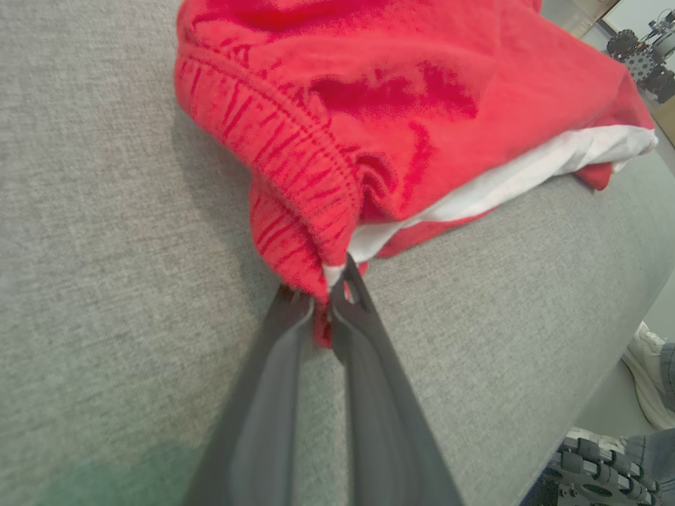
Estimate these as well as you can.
Need depth of point (581, 268) from the camera.
Roughly 8.0 inches.
From this vantage point, how far off is point (307, 205)?
Roughly 3.5 inches.
Which is the more faraway one, point (513, 464) or point (663, 19)?
Point (663, 19).
Distance of point (147, 367) from the lens?
Roughly 3.1 inches.
How far from the camera would you say point (516, 106) is?
Roughly 6.2 inches.
Give the depth of point (103, 475) relative to the camera.
Roughly 2.7 inches.
